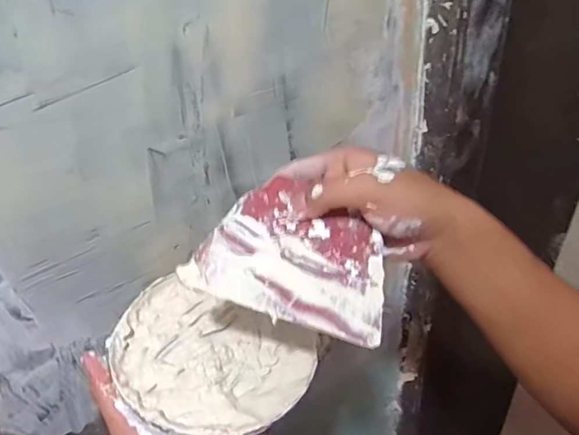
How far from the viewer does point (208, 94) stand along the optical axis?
405 millimetres

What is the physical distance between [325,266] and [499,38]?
0.389 meters

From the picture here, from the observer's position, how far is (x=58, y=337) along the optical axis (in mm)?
427

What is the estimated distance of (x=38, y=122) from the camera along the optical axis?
0.340m

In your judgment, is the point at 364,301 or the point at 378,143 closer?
the point at 364,301

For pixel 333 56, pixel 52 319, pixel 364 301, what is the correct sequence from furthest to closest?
pixel 333 56 → pixel 52 319 → pixel 364 301

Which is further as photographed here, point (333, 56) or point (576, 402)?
point (333, 56)

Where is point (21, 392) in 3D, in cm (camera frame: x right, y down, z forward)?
(-25.4, 16.6, 43.0)

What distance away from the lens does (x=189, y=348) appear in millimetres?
346

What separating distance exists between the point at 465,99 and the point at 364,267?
1.097 ft

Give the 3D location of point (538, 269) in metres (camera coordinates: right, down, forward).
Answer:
(0.181, 0.038, 0.330)

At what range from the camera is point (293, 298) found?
28.5 cm

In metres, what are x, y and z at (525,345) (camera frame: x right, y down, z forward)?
(0.177, 0.096, 0.340)

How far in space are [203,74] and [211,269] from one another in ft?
0.621

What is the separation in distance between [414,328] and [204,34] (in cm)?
62.6

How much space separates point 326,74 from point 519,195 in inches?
13.01

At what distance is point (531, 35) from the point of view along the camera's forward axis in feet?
1.661

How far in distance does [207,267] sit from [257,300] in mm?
40

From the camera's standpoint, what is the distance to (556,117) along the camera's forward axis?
0.525 metres

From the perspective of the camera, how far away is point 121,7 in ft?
1.095

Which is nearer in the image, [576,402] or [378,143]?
[576,402]

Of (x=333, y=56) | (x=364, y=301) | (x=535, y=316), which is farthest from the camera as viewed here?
(x=333, y=56)

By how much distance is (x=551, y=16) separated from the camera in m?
0.482
